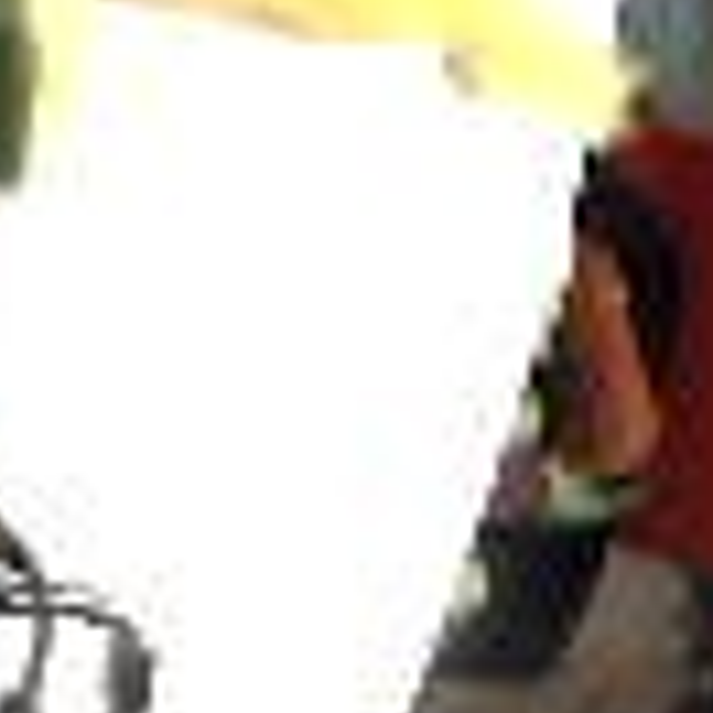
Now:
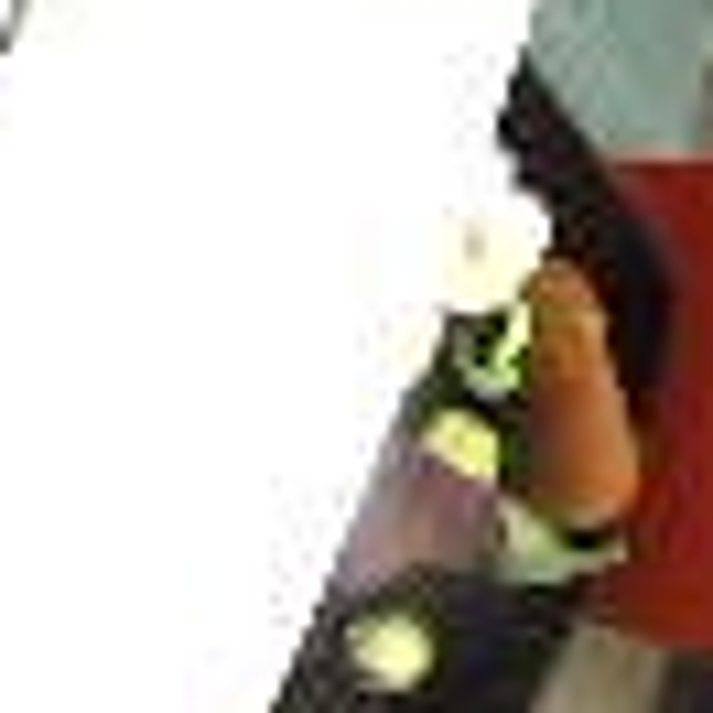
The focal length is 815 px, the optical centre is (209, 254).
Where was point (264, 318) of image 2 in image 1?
[398, 496]
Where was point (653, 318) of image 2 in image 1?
[670, 286]
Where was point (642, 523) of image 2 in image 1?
[663, 464]
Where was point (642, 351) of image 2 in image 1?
[661, 314]
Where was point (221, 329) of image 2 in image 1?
[372, 512]
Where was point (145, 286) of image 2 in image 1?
[324, 501]
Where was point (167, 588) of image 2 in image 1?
[345, 670]
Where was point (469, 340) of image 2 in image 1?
hidden
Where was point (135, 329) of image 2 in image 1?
[319, 529]
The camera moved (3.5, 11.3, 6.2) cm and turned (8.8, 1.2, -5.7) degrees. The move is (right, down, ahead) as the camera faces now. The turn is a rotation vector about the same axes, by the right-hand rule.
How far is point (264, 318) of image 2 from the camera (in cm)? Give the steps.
Match in image 1: (398, 496)
Lens distortion: too large to triangulate
Estimated depth: about 19.0 cm
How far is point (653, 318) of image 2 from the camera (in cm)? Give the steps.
Match in image 1: (670, 286)
Lens distortion: too large to triangulate
Estimated depth: about 55.8 cm
